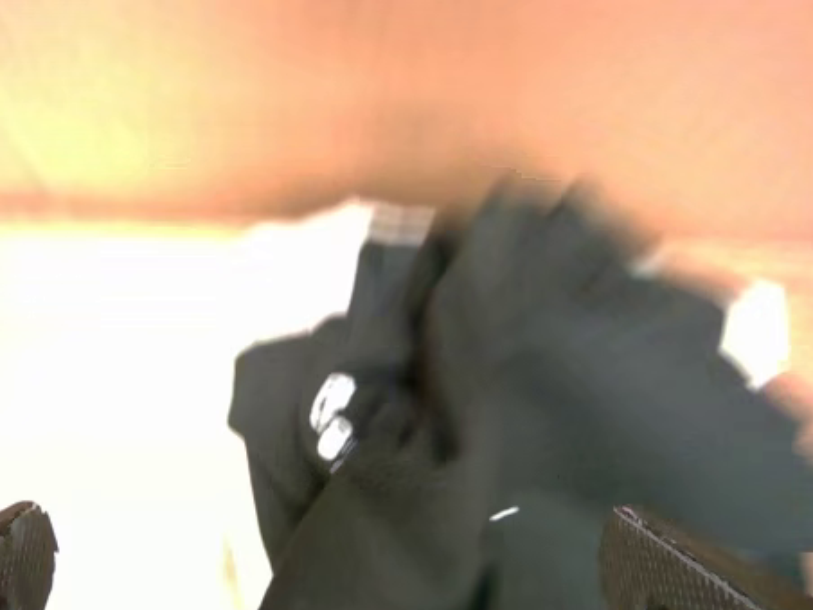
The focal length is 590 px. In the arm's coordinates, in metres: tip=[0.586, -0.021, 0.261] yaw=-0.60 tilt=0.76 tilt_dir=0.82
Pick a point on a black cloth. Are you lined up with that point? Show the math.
Black cloth: pixel (513, 315)
Spot straight below the gripper: (269, 519)
Error right in the image ~ 0.103 m
Error up in the image ~ 0.087 m
Image right, in the arm's axes = (cos(yaw), sin(yaw)) = (cos(-0.60), sin(-0.60)) = (0.825, -0.565)
Image up, in the arm's axes = (-sin(yaw), cos(yaw)) = (0.565, 0.825)
Move = error right * image right + error up * image up = 0.103 * (0.825, -0.565) + 0.087 * (0.565, 0.825) = (0.134, 0.014) m
New position = tip + move = (0.586, -0.021) + (0.134, 0.014) = (0.720, -0.007) m
Distance to move = sqrt(0.134**2 + 0.014**2) = 0.135 m
Lined up (within 0.02 m)? 0.135 >= 0.02, so no
